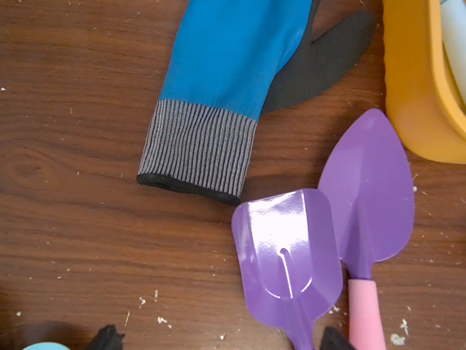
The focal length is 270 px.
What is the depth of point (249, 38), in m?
0.200
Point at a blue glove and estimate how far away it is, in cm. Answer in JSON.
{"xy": [243, 23], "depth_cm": 20.1}
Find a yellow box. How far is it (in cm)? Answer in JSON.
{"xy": [438, 132], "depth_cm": 16.0}
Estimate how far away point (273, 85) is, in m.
0.198
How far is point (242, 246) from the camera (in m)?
0.180
